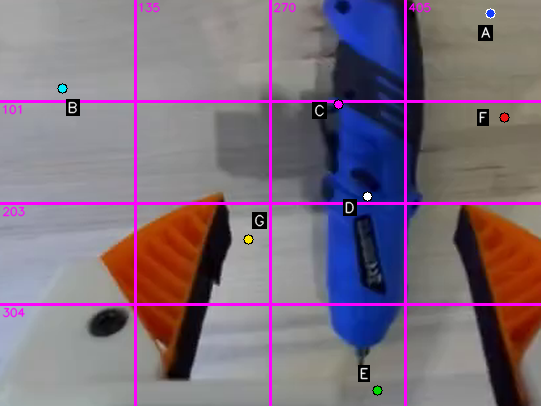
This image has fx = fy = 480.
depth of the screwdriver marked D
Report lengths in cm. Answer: 25.1
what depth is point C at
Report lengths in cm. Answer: 24.7
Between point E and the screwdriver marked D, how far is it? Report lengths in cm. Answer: 17.8
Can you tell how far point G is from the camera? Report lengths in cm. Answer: 31.0
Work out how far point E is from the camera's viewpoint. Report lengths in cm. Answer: 35.2
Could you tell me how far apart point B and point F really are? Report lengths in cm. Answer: 25.3
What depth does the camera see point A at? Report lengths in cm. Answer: 24.9
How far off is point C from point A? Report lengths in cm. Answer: 10.0
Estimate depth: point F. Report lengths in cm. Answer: 26.9
